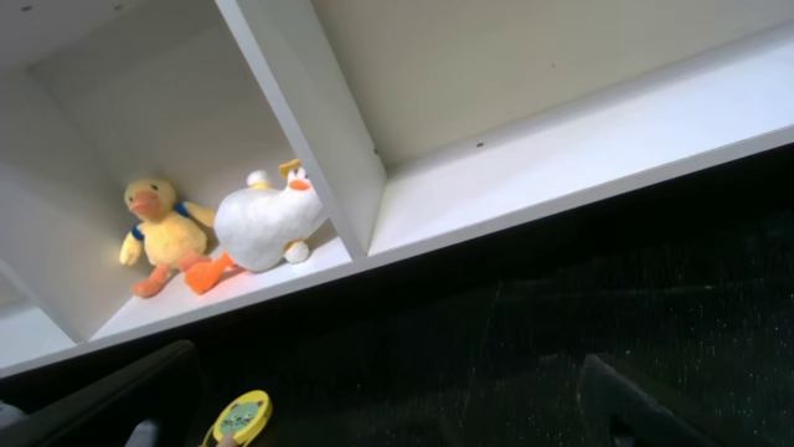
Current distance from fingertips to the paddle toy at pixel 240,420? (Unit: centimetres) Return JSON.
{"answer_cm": 30.0}
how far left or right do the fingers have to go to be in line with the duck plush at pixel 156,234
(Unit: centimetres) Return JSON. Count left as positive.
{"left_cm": 27.4}
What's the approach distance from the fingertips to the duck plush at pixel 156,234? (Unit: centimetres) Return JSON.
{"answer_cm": 31.9}
